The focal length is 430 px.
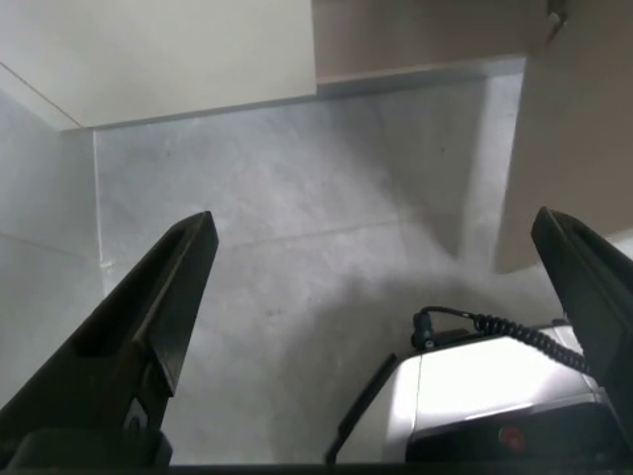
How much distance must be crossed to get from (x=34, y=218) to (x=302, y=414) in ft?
1.672

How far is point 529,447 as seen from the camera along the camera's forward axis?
0.491m

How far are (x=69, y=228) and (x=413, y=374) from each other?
0.582 m

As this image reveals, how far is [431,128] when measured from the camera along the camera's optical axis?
0.835 metres

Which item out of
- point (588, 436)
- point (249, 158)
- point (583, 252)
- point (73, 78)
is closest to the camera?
point (583, 252)

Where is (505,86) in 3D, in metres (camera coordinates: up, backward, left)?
(0.310, -0.855, -0.387)

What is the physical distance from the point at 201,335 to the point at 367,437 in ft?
1.196

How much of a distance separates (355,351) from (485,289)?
26.4 cm

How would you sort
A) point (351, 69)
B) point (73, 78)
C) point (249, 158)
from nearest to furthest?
point (73, 78) < point (351, 69) < point (249, 158)

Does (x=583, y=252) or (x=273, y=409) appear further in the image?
(x=273, y=409)

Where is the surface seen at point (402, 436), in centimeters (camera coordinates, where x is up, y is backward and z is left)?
(-23.9, -50.7, -10.4)

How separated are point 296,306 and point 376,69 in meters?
0.429

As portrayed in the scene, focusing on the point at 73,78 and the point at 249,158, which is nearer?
the point at 73,78

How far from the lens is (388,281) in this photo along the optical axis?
0.773m

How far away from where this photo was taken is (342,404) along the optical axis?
2.395 feet

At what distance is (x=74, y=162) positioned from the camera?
2.478 feet

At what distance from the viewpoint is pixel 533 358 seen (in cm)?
50.9

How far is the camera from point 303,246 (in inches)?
31.18

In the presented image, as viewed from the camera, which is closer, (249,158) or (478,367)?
(478,367)

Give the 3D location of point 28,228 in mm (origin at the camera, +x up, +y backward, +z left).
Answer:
(12, -620, 400)

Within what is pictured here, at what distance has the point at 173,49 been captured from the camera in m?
0.571

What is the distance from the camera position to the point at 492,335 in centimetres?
51.9

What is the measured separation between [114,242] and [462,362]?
0.627 m
